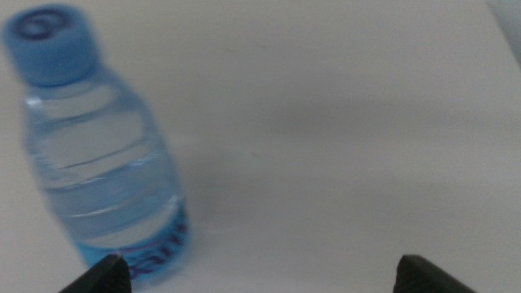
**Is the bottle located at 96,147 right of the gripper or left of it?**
Left.

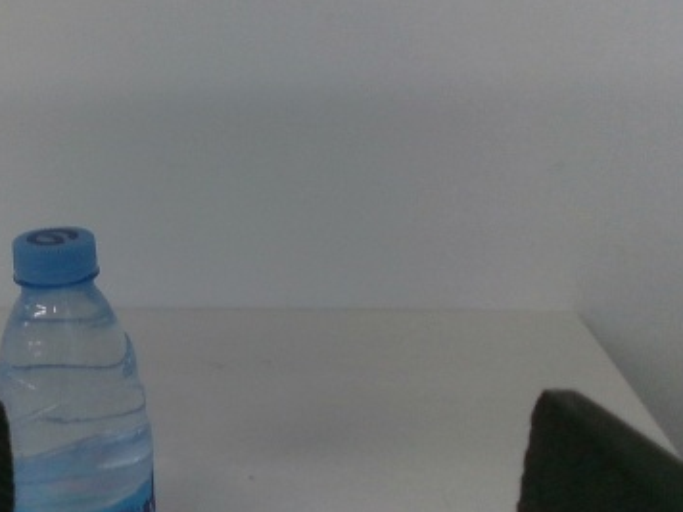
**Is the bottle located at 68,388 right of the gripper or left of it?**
Left.

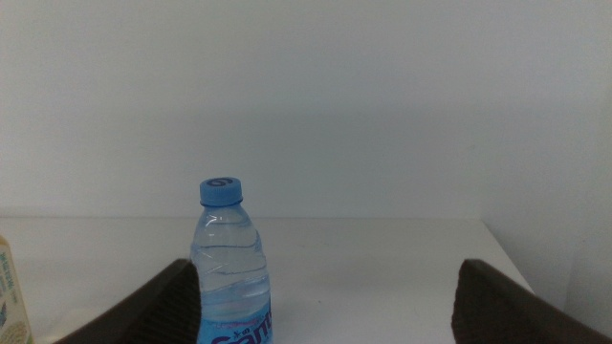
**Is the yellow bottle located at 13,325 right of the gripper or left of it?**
Left.

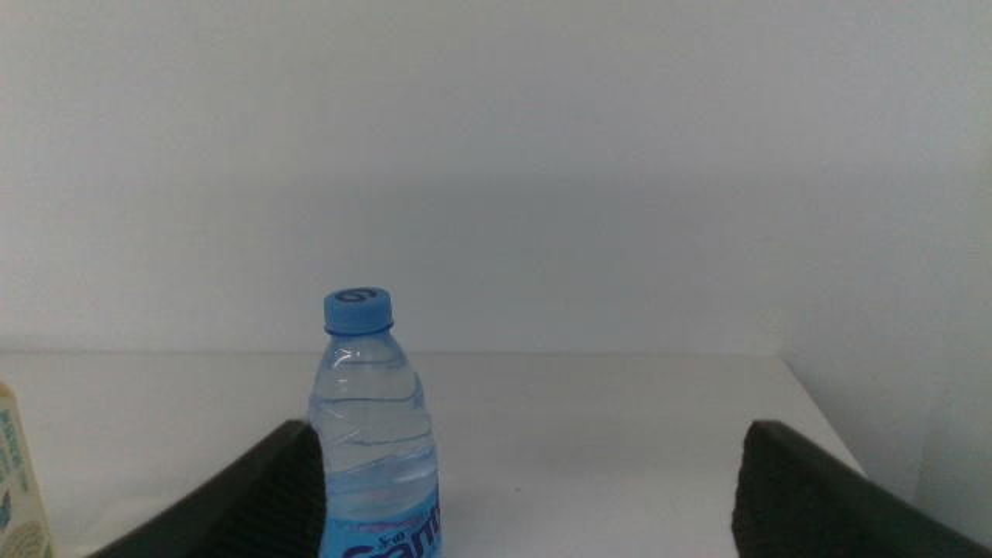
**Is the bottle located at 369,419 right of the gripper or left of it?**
Left.

